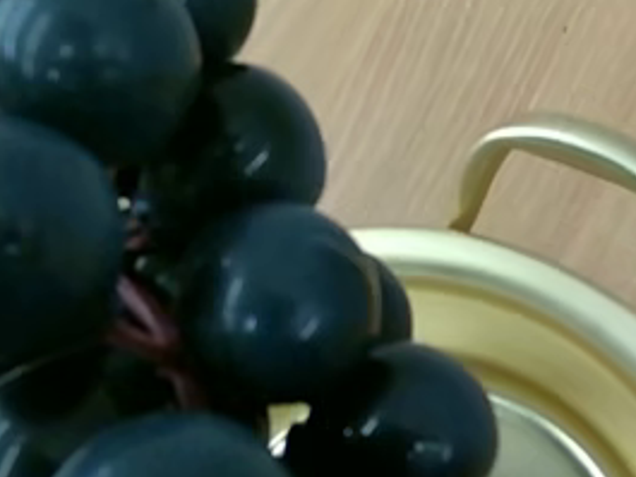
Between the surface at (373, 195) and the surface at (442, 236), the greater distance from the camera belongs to the surface at (373, 195).
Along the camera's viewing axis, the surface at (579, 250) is 26.7 centimeters out.
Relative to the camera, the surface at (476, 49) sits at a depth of 29.8 centimeters.
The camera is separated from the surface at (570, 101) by 28.4 centimeters.
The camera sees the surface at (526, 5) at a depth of 29.8 centimeters.
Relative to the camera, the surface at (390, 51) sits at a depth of 30.6 centimeters.
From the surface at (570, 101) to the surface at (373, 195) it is 6.7 centimeters.
